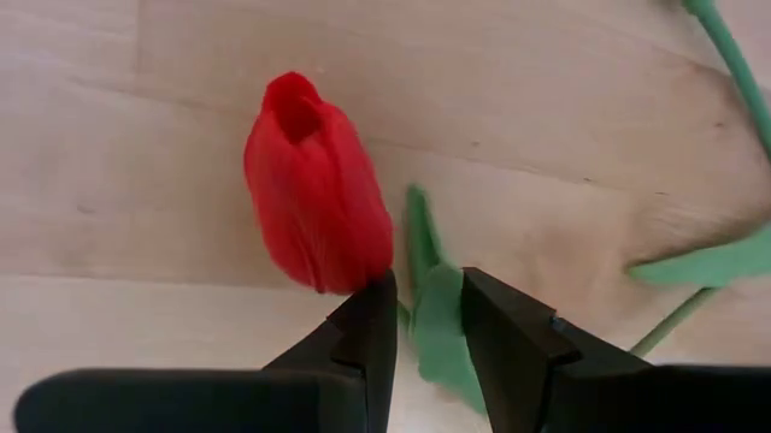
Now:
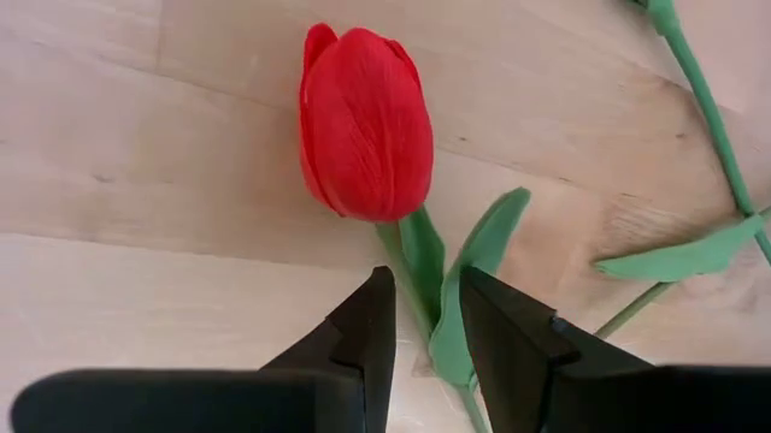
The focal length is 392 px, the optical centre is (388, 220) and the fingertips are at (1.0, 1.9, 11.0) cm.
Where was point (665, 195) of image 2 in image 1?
[705, 190]
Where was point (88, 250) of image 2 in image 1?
[79, 286]
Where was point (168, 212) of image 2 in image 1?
[155, 241]
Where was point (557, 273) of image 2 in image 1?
[586, 283]
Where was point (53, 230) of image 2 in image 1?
[42, 267]
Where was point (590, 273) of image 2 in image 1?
[625, 281]
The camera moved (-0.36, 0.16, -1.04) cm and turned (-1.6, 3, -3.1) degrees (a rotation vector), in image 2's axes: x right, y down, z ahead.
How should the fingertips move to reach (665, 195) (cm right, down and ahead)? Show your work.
Same point in image 1: (705, 190)
Lens distortion: small
Without the rotation = (705, 190) rotated by (1.6, -3, 3.1) degrees = (674, 196)
Disparity in x = 674 - 665 = 9 px, too small to triangulate
Estimated depth ~ 17.3 cm
Right of the camera ~ 12.4 cm
Down from the camera ~ -1.1 cm
From the fingertips = (right, down, depth) - fingertips = (12.4, -1.1, 17.3) - (1.0, 1.9, 11.0) = (11.4, -3.0, 6.3) cm
Between the fingers? no
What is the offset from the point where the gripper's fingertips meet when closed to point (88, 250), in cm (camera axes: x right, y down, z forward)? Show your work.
Same point in image 1: (79, 286)
Lens distortion: small
Without the rotation = (79, 286) rotated by (1.6, -3, 3.1) degrees = (43, 259)
Disparity in x = 43 - 88 = -45 px
Pixels from centre = 43 - 388 = -345 px
Depth = (focal length * move right - pixels from centre * move ahead) / disparity = (392 * (-0.36) - (-345) * (-1.04)) / (-45) = (-141.12 - 358.8) / (-45) = -499.92 / (-45) = 11.1 cm
Right of the camera = (x - centre x) * depth / focal length = (88 - 388) * 11.1 / 392 = -8.5 cm
Down from the camera = (y - centre y) * depth / focal length = (250 - 220) * 11.1 / 392 = 0.8 cm
From the fingertips = (right, down, depth) - fingertips = (-8.5, 0.8, 11.1) - (1.0, 1.9, 11.0) = (-9.5, -1.1, 0.1) cm
Between the fingers? no
